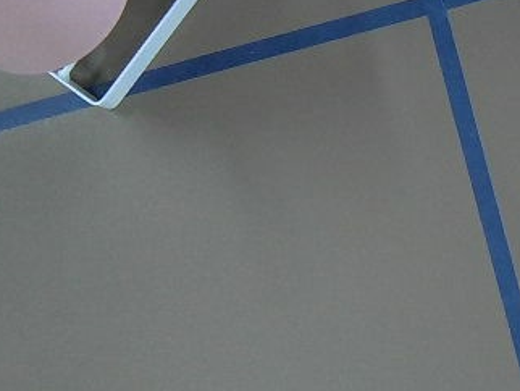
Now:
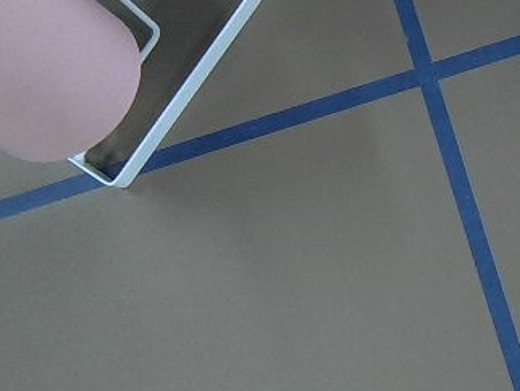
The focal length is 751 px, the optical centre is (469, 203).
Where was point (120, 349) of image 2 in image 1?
[104, 277]
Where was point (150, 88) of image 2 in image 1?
[140, 3]
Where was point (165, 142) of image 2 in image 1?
[155, 63]
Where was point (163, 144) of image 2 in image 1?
[154, 65]
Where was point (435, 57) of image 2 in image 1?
out of view
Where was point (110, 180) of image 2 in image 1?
[96, 100]
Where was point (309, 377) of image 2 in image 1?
[300, 313]
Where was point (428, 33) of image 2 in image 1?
out of view
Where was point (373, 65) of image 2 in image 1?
out of view
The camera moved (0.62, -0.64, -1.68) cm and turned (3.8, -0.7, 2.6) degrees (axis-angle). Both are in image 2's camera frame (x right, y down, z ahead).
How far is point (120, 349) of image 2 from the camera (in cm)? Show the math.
Match in image 1: (104, 277)
Lens distortion: small
Without the rotation = (104, 277) rotated by (-3.8, 0.7, -2.6) degrees = (117, 344)
Disparity in y = 344 − 349 = -5 px, too small to triangulate
Depth ≈ 42.7 cm
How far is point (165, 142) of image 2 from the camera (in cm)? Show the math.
Match in image 1: (155, 63)
Lens distortion: small
Without the rotation = (155, 63) rotated by (-3.8, 0.7, -2.6) degrees = (164, 128)
Disparity in y = 128 − 142 = -14 px
Pixels from centre = 128 − 203 = -75 px
Depth = (focal length × move down − pixels from centre × move ahead) ÷ disparity = (751 × (-0.64) − (-75) × (-1.68)) ÷ (-14) = (-480.64 − 126) ÷ (-14) = -606.64 ÷ (-14) = 43.3 cm
